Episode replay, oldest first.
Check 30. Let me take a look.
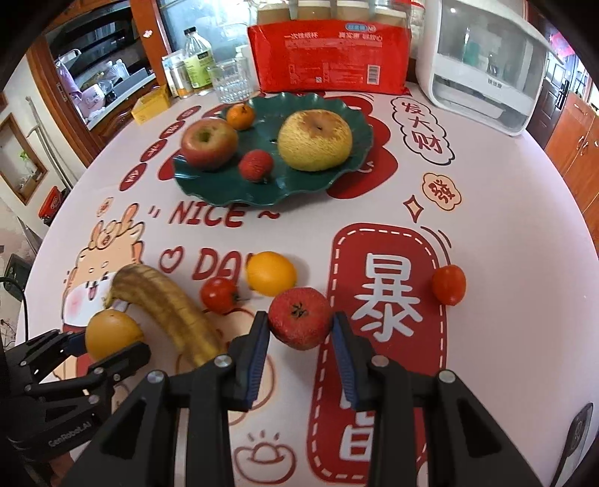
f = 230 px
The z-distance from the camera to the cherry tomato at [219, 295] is 153mm.
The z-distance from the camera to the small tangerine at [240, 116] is 260mm.
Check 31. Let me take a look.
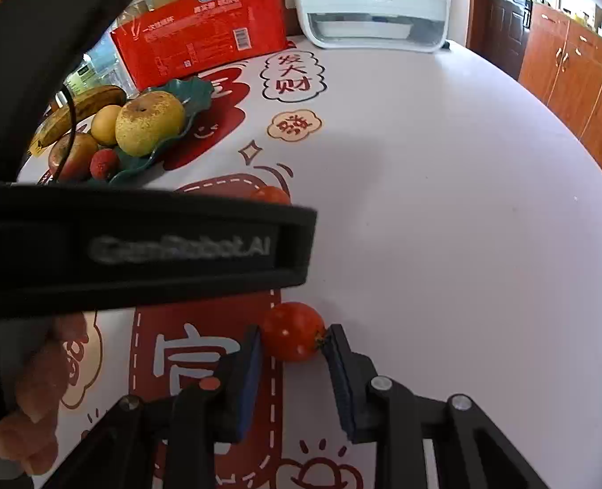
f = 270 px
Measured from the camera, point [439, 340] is 121mm away.
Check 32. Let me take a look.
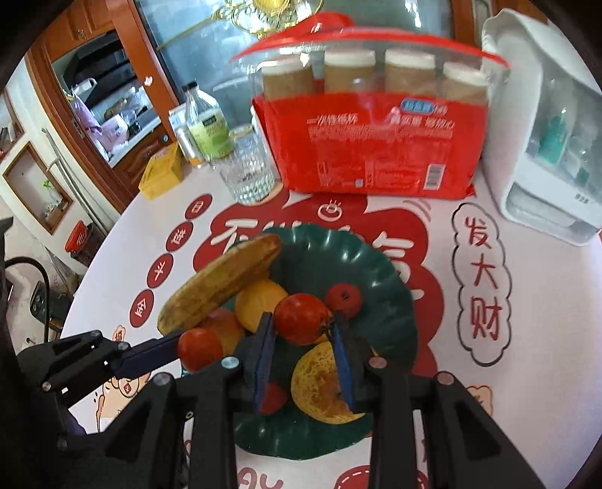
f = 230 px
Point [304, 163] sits 273mm from the camera.
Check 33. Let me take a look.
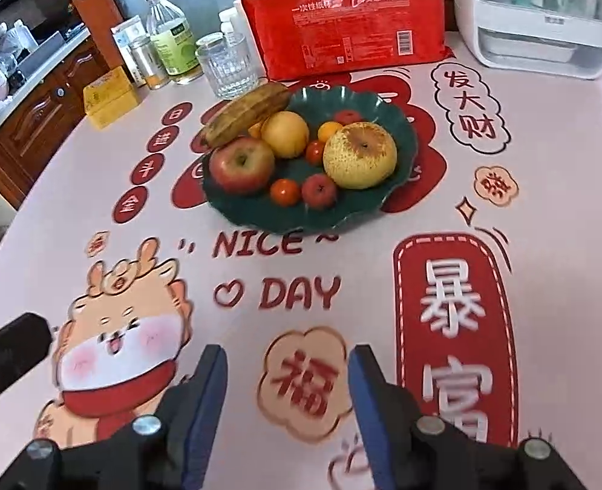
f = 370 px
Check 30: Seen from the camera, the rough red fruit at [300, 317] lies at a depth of 110mm.
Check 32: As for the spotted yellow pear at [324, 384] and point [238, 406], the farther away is the spotted yellow pear at [324, 384].
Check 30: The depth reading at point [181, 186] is 207mm.
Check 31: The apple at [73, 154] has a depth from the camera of 210mm.
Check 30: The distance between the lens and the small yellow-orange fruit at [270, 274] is 151mm.
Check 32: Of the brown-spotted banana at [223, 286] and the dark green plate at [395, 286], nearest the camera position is the brown-spotted banana.
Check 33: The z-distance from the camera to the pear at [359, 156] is 326mm.
